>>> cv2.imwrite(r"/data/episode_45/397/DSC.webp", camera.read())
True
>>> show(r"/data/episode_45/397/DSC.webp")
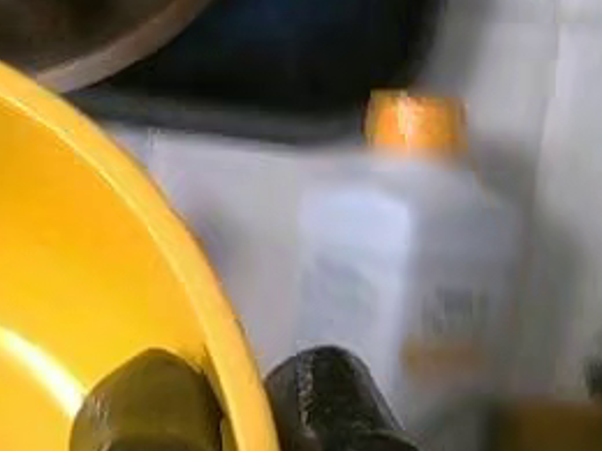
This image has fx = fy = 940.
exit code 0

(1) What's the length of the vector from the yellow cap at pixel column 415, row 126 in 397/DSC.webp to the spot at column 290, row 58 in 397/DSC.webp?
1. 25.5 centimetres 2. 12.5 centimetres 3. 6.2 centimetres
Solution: 3
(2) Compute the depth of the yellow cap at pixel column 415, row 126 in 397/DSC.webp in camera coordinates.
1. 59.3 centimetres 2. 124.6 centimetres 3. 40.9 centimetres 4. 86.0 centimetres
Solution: 3
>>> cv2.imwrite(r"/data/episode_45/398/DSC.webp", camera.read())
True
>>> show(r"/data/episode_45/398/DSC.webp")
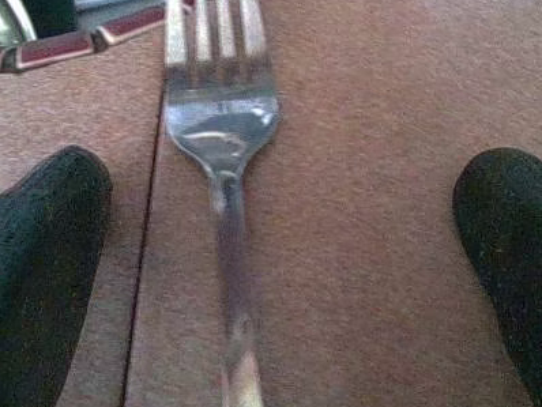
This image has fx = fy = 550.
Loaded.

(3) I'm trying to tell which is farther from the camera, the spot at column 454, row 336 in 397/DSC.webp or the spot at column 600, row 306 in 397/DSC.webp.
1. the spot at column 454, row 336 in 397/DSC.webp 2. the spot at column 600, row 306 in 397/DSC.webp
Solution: 2
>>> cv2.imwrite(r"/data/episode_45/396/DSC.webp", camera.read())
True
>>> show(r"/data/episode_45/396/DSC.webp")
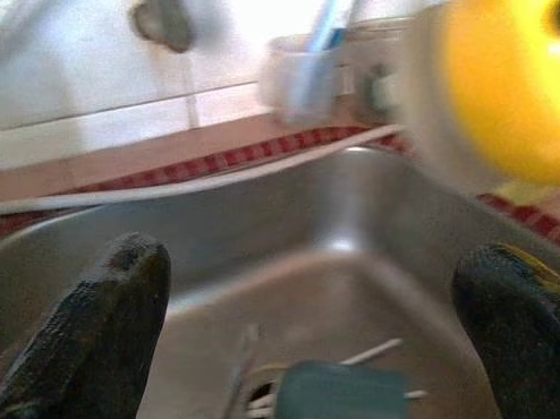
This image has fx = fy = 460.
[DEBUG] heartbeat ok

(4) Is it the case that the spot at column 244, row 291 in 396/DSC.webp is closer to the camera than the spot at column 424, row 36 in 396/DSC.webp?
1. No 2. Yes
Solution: 1
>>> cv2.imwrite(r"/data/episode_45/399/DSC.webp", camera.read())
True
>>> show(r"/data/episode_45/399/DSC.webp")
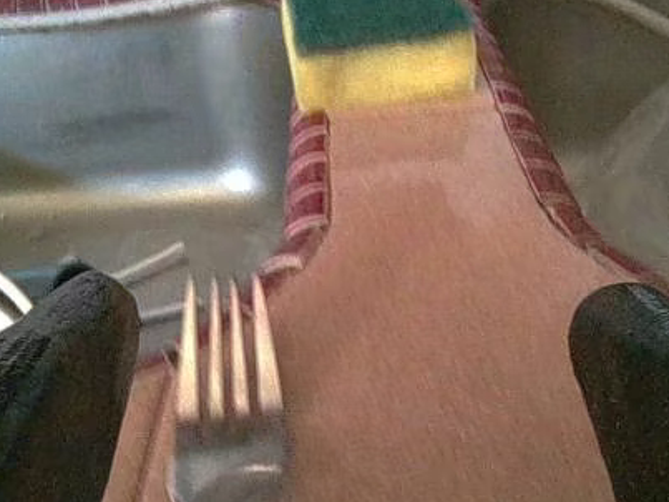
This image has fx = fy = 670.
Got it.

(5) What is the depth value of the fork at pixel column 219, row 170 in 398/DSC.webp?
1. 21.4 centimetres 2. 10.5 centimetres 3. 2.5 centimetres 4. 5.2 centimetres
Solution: 2
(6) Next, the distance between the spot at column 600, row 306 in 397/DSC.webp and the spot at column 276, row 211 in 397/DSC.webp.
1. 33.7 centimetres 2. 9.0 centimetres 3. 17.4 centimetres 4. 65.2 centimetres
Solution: 3
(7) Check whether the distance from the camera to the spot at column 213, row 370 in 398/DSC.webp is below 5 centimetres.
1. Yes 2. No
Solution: 2
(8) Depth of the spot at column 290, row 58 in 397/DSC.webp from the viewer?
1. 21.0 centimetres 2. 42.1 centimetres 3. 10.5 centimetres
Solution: 2
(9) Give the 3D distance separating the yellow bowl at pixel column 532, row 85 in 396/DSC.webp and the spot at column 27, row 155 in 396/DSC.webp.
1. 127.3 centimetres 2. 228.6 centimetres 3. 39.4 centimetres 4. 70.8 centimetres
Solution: 3
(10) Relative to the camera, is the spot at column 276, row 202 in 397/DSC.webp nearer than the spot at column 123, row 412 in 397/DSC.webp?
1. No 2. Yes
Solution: 1
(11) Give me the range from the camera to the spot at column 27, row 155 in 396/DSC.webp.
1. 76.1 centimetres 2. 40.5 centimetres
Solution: 2
